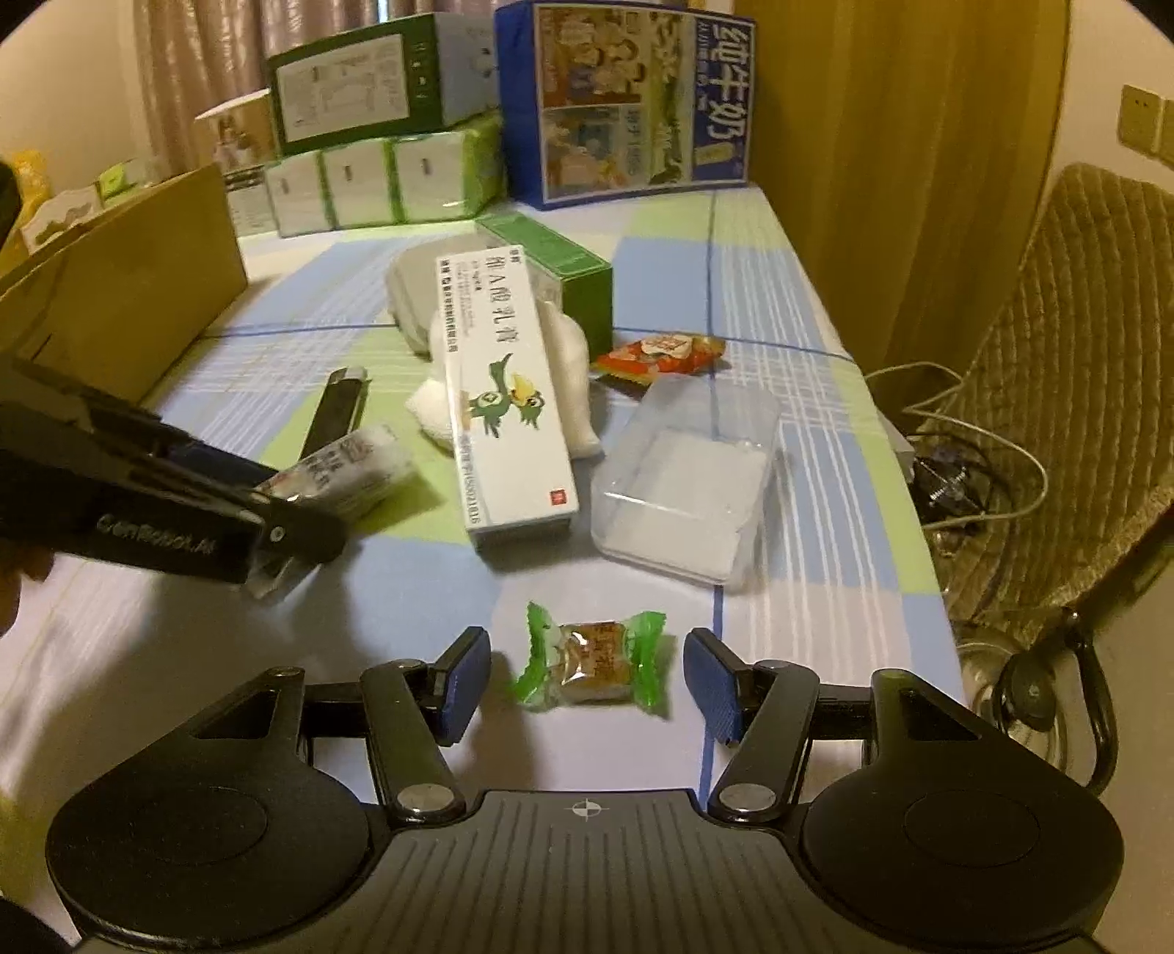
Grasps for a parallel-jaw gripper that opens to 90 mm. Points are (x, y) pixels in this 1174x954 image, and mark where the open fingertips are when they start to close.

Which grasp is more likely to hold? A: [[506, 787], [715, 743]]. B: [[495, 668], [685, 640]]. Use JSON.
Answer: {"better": "B", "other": "misses"}

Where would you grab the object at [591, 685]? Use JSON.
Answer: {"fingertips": [[584, 733], [597, 605]]}

